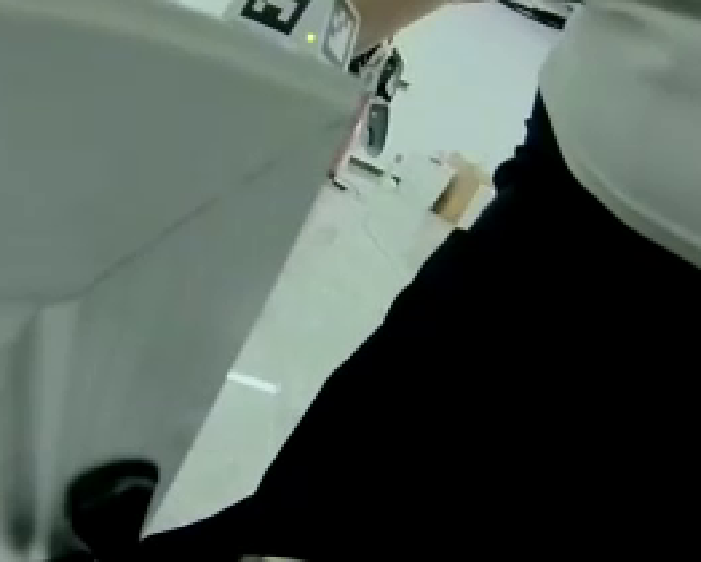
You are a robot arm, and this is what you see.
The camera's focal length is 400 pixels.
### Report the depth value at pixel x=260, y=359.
Looks like 110cm.

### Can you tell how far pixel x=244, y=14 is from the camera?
Roughly 30cm.

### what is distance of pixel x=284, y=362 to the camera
Its depth is about 115cm.

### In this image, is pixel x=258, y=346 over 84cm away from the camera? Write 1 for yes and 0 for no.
1

